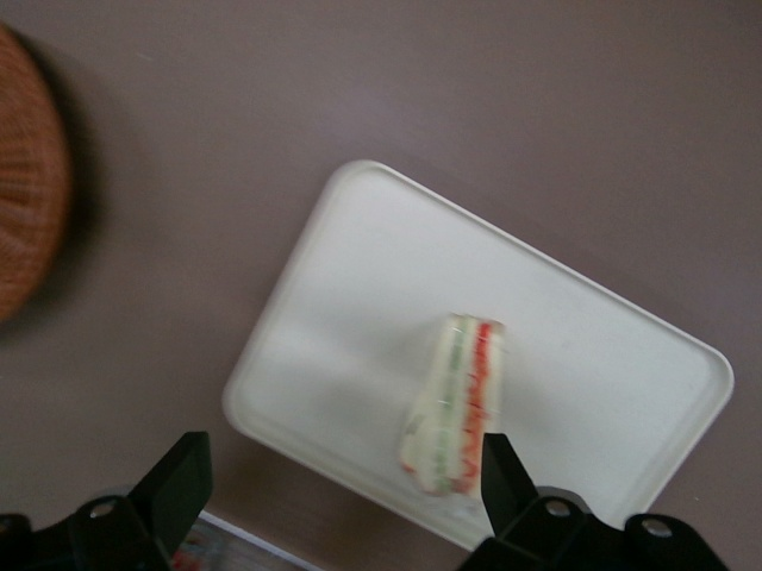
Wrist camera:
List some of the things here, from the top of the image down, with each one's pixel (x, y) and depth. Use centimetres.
1. brown wicker basket: [35, 177], 34.5 cm
2. white plastic tray: [605, 399], 40.3 cm
3. wrapped sandwich: [458, 401], 39.0 cm

